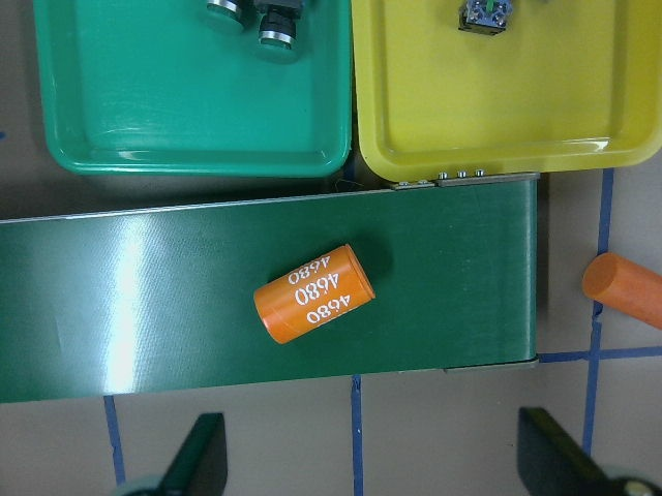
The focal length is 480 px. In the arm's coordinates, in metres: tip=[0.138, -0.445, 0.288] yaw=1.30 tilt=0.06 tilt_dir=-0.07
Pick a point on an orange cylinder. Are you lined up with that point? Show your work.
Orange cylinder: at (327, 286)
Spot straight below the gripper: (347, 290)
Offset right in the picture ≈ -0.014 m
Offset up in the picture ≈ 0.003 m
Picture right, in the arm's axes = (cos(yaw), sin(yaw)) = (cos(1.30), sin(1.30)) = (0.267, 0.964)
Picture up, in the arm's axes = (-sin(yaw), cos(yaw)) = (-0.964, 0.267)
Move = offset right × picture right + offset up × picture up = -0.014 × (0.267, 0.964) + 0.003 × (-0.964, 0.267) = (-0.007, -0.013) m
New position = tip + move = (0.138, -0.445) + (-0.007, -0.013) = (0.131, -0.458) m
Length of the move = √((-0.007)² + (-0.013)²) = 0.015 m
Lined up (within 0.02 m)? 0.015 < 0.02, so yes
